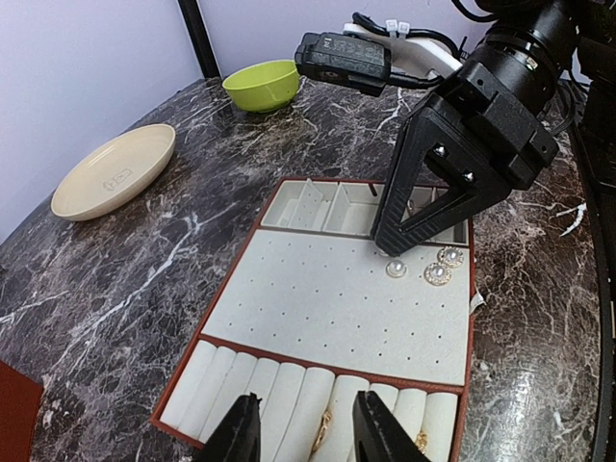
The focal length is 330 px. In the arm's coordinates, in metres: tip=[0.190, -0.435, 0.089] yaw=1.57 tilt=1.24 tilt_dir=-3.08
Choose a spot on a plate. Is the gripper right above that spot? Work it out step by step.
Plate: pixel (118, 170)
Spot straight below the gripper: (328, 438)
Gap right in the image ≈ -0.276 m
Gap up in the image ≈ 0.333 m
Image right, in the arm's axes = (cos(yaw), sin(yaw)) = (cos(1.57), sin(1.57)) = (0.001, 1.000)
Image up, in the arm's axes = (-sin(yaw), cos(yaw)) = (-1.000, 0.001)
Move = gap right × image right + gap up × image up = -0.276 × (0.001, 1.000) + 0.333 × (-1.000, 0.001) = (-0.333, -0.276) m
New position = tip + move = (0.190, -0.435) + (-0.333, -0.276) = (-0.143, -0.711) m
Distance to move = √((-0.333)² + (-0.276)²) = 0.433 m
Lined up (within 0.02 m)? 0.433 ≥ 0.02, so no
